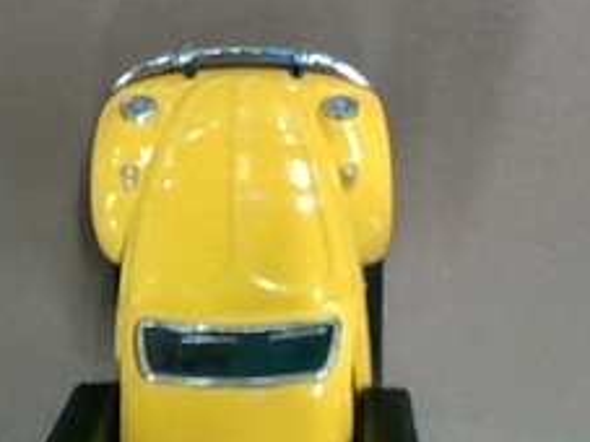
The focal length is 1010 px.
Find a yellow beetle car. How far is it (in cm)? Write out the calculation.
Location: (240, 191)
Edges: (118, 371), (370, 371)
Apparent size = 370 - 118 = 252 px
Actual size ≈ 3.6 cm
Distance = focal length * actual size / apparent size = 1010 * 3.6 / 252 = 14.4 cm
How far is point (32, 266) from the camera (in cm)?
16.3
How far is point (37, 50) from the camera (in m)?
0.158
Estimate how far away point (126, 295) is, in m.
0.141
